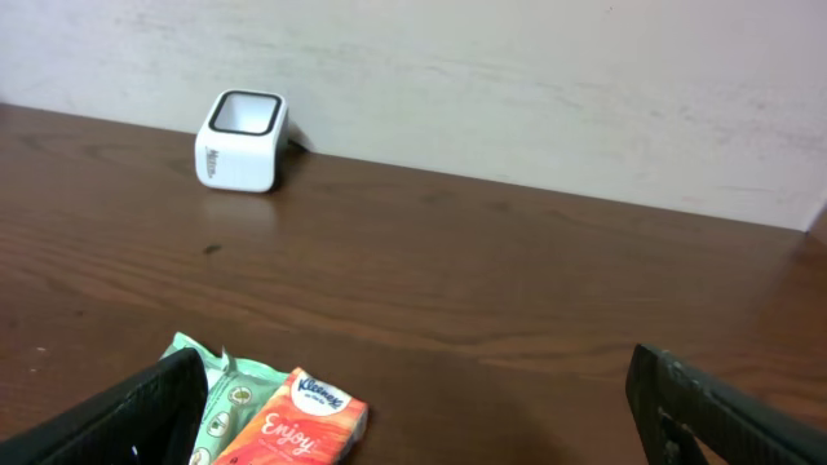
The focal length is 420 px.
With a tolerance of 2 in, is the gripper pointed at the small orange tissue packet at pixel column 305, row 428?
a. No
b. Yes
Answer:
a
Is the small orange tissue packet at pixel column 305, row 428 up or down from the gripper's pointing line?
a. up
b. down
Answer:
b
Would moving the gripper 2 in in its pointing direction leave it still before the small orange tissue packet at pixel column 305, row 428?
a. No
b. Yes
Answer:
b
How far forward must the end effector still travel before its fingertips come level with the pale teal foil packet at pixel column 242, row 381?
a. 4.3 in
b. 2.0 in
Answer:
a
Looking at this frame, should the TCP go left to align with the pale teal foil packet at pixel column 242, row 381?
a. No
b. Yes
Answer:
b
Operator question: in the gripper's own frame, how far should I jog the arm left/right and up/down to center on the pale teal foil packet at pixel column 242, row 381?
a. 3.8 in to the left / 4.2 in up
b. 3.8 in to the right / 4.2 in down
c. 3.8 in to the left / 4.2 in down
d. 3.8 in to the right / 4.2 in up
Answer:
c
